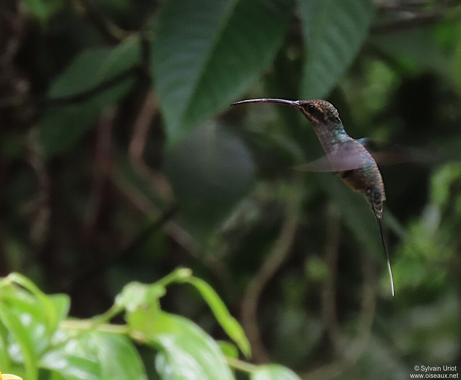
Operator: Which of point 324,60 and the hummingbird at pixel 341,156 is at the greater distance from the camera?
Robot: point 324,60
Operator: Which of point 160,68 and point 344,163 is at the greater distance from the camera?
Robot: point 160,68
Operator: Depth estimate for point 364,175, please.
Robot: 19.7 inches
